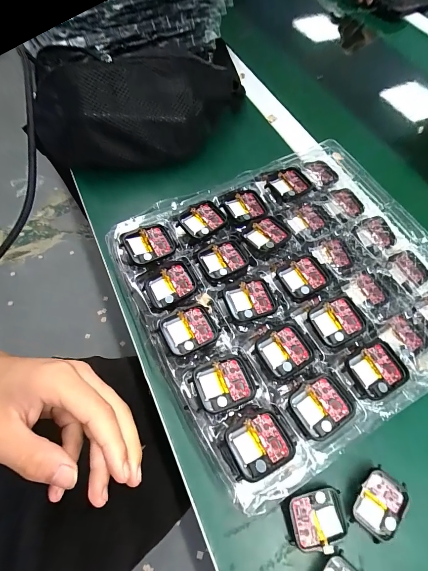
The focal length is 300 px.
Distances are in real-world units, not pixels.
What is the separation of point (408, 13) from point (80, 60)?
2.272 feet

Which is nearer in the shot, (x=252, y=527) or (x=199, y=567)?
(x=252, y=527)

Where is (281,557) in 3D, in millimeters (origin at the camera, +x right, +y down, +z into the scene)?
(51, 207, 230)

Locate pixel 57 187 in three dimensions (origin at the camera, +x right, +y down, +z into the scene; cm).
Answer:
(-66.2, -41.2, 127.3)

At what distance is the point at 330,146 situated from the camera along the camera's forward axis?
35.7cm

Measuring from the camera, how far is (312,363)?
245 millimetres

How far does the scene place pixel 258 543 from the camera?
234mm

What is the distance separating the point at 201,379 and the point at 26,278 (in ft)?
3.644

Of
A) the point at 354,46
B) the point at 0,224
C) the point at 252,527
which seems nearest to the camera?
the point at 252,527

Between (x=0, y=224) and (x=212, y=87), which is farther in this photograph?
(x=0, y=224)

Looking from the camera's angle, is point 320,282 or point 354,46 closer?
point 320,282

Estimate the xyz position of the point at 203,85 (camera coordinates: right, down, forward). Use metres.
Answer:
(-0.012, -0.243, 0.367)

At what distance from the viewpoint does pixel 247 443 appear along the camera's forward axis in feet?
0.696

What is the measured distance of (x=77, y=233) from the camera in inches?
46.44

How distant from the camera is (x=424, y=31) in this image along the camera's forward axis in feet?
2.293

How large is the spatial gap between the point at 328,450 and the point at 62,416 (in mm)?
206

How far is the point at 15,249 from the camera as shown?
112.7cm

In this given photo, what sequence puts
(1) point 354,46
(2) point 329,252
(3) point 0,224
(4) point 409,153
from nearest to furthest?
(2) point 329,252
(1) point 354,46
(4) point 409,153
(3) point 0,224

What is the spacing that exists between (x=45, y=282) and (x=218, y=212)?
1.019 meters

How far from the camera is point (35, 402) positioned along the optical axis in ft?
0.662

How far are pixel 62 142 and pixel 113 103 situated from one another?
99 millimetres

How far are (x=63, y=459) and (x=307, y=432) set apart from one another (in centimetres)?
16.9

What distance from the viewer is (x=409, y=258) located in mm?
304
